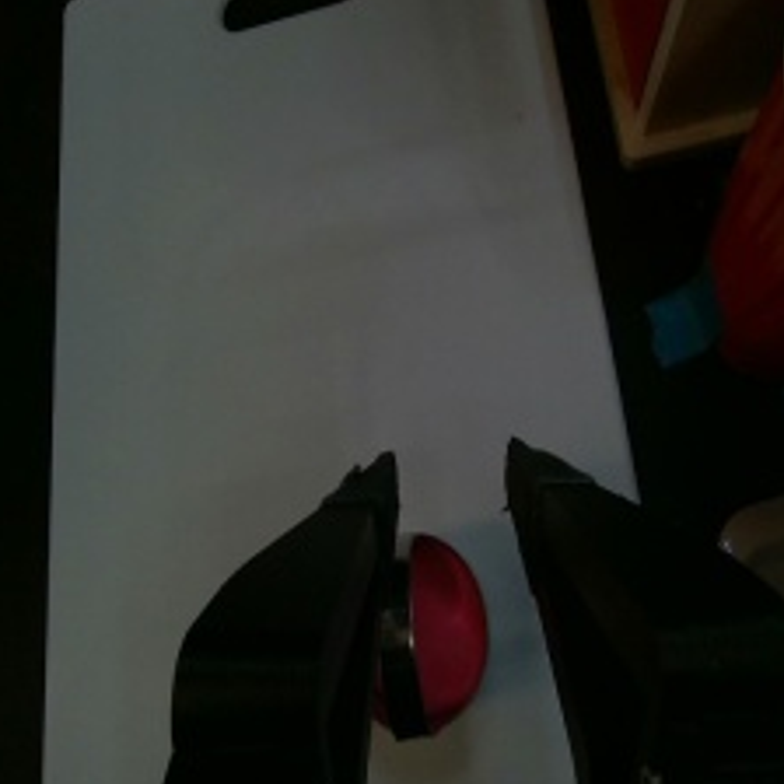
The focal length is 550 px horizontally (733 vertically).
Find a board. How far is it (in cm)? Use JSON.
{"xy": [292, 351], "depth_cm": 24.4}
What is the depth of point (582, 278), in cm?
23.5
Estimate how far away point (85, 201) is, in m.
0.270
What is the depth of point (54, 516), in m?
0.243
